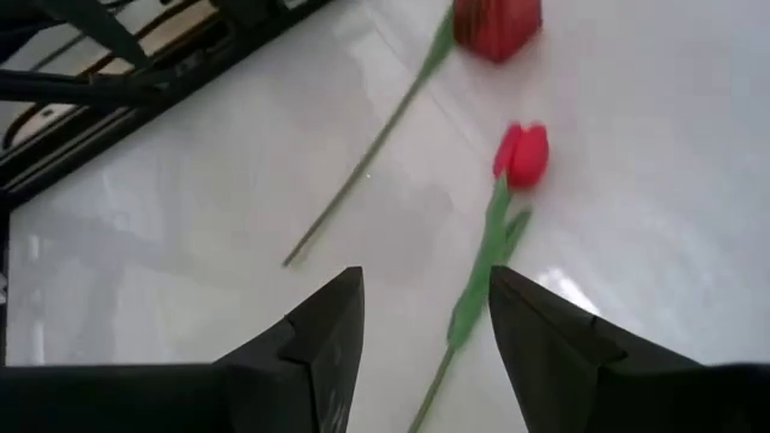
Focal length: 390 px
(1) Please work out how wide the flower at (522, 152) is. In centimetres, please. Round it. Number only.
Solution: 3
(2) How far away does the flower at (522, 152) sit from the point where this was shot (centimetres)? Round it. Number only.
Solution: 25
